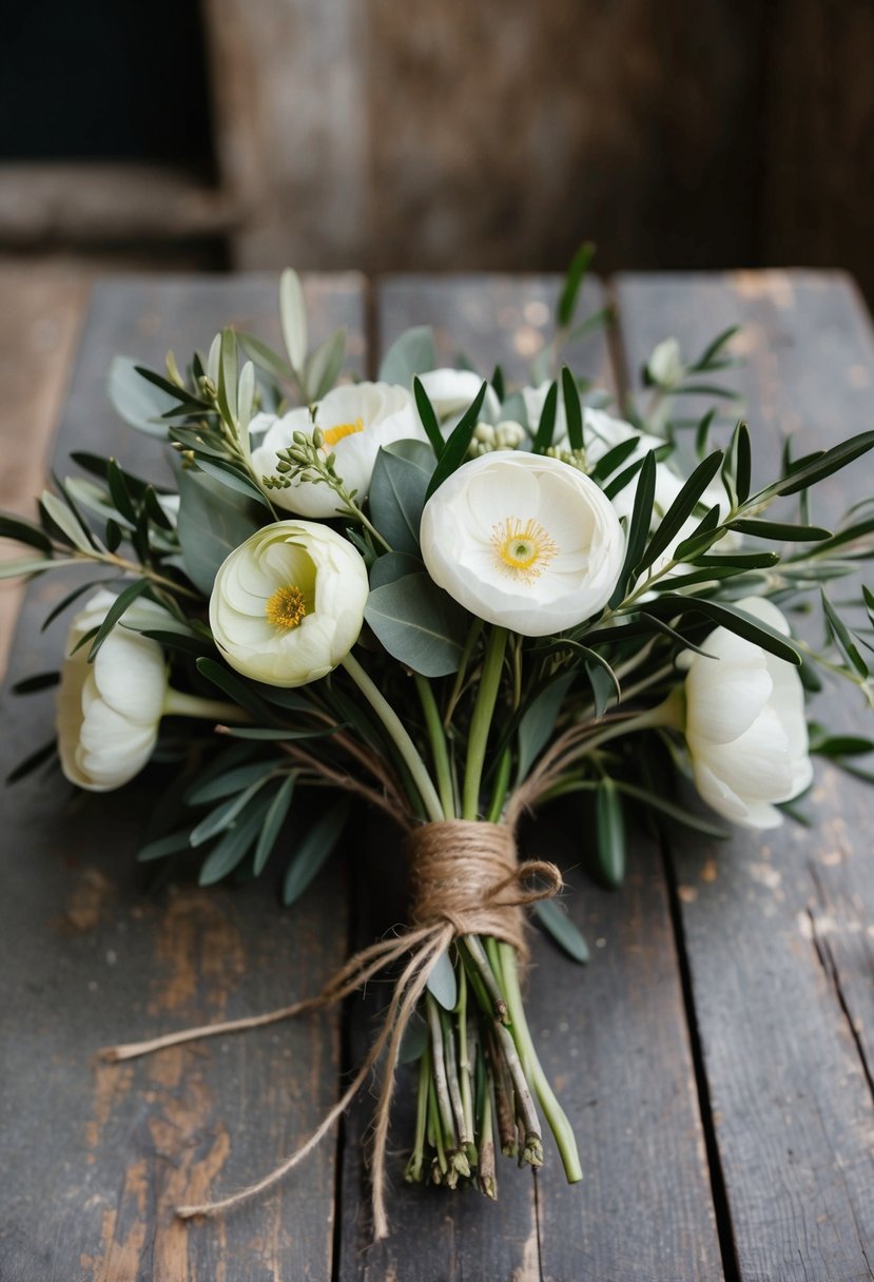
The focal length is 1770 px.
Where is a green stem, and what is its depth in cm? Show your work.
Position in the image: (536, 1067)
Edges: (498, 947), (575, 1182)
Size in the image = sqrt((575 - 498)^2 + (1182 - 947)^2) = 247 px
True size ≈ 8.7 cm
Distance from the camera = focal length * true size / size in the image = 1770 * 8.7 / 247 = 62.3 cm
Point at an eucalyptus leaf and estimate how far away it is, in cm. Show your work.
Position in the image: (209, 526)
Edges: (209, 477), (209, 594)
Size in the image = 594 - 477 = 117 px
True size ≈ 4.2 cm
Distance from the camera = focal length * true size / size in the image = 1770 * 4.2 / 117 = 63.5 cm
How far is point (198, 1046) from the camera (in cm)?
66.2
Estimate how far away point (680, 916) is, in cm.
70.0
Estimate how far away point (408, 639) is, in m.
0.607
